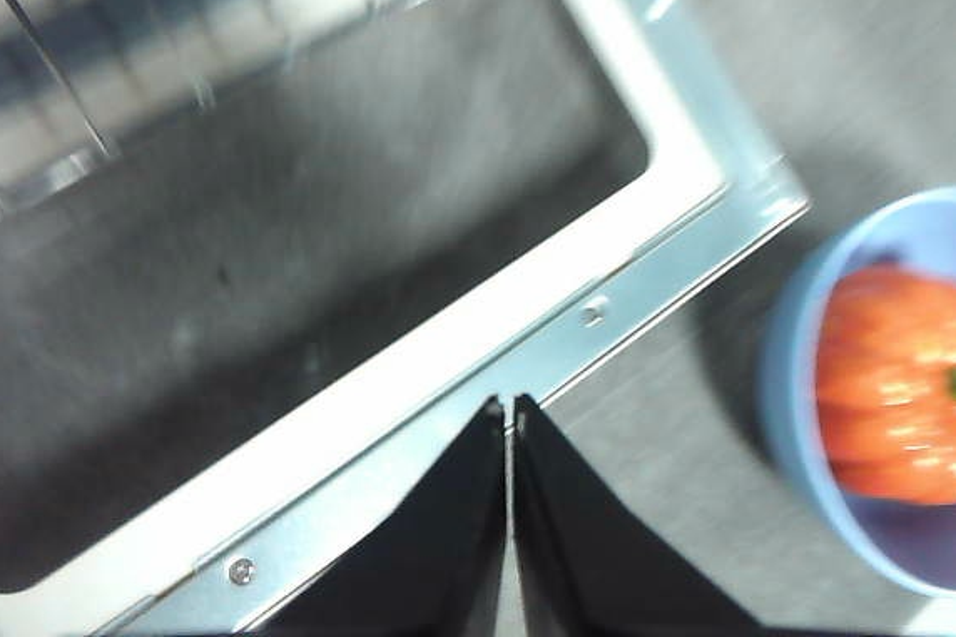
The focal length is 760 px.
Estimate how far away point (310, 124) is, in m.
0.258
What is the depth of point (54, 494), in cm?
22.4
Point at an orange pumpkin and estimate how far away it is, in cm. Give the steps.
Pixel: (923, 402)
Endpoints: (917, 502), (928, 276)
Apparent size = √((928 - 917)² + (502 - 276)²) = 226 px
Actual size ≈ 7.7 cm
Distance from the camera = focal length × actual size / apparent size = 760 × 7.7 / 226 = 25.9 cm
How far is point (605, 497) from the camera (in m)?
0.086
